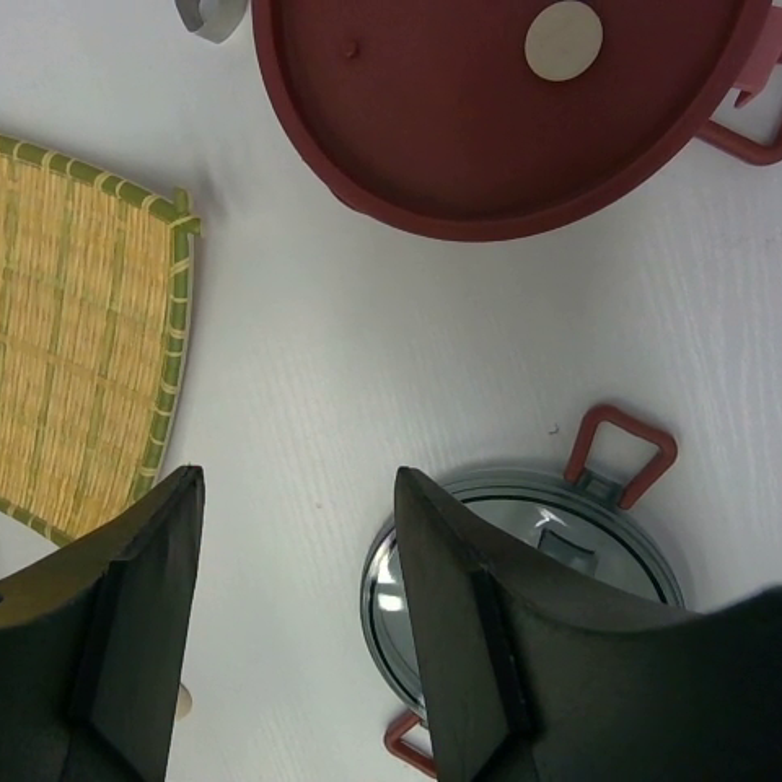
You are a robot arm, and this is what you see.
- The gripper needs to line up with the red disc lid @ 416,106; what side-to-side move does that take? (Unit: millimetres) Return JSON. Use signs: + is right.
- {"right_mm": 38}
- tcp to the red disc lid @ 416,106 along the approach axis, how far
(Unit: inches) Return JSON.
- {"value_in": 4.7}
